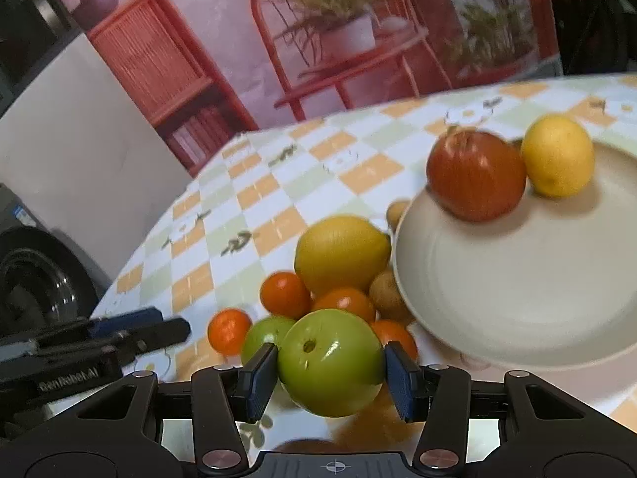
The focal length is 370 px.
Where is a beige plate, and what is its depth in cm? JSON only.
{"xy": [575, 281], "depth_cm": 18.1}
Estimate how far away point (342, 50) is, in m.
0.80
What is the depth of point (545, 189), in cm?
21.4
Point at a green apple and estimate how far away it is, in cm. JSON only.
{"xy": [330, 363], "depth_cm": 12.1}
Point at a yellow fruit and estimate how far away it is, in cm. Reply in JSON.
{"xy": [556, 146], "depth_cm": 19.4}
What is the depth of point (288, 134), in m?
0.54
